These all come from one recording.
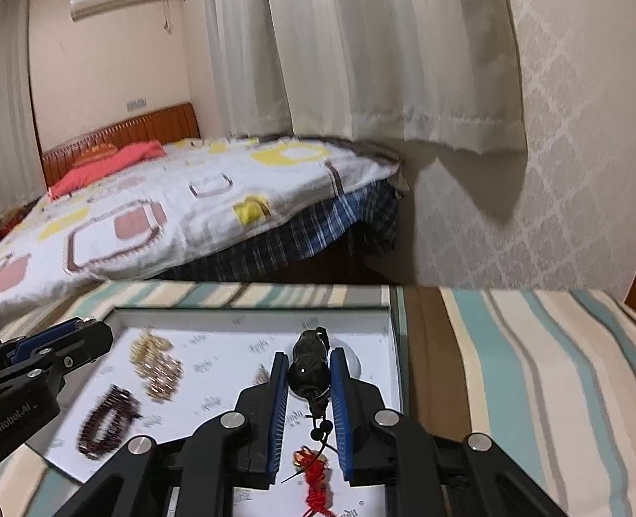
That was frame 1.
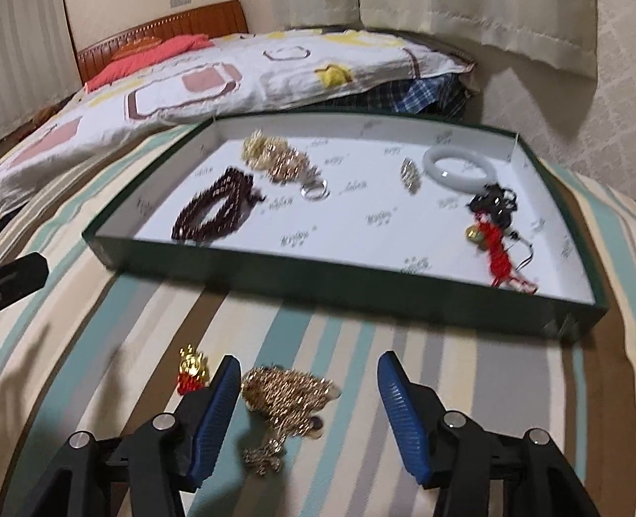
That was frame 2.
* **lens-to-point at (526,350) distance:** 12.7cm
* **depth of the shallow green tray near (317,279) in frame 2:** 13.9cm
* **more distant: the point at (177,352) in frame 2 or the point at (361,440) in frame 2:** the point at (177,352) in frame 2
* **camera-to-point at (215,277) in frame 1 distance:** 68.2cm
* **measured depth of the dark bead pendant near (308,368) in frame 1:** 11.3cm
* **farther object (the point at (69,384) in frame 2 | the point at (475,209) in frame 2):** the point at (475,209) in frame 2
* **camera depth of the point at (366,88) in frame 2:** 63.5cm
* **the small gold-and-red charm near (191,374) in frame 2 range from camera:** 12.6cm
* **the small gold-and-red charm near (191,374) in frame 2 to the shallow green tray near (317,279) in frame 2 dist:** 7.5cm
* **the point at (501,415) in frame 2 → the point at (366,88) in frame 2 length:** 70.9cm
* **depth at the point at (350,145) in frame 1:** 96.2cm
